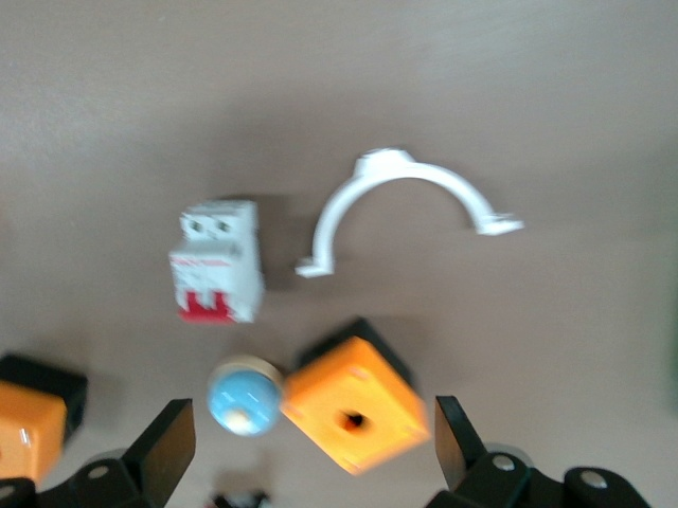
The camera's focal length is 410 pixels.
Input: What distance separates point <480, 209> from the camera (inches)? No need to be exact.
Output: 11 in
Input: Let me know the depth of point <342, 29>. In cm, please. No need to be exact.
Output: 25 cm
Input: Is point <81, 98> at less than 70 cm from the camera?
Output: yes
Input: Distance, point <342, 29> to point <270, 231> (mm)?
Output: 142 mm
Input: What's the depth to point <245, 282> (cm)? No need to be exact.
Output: 28 cm
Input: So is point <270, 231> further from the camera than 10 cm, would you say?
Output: yes
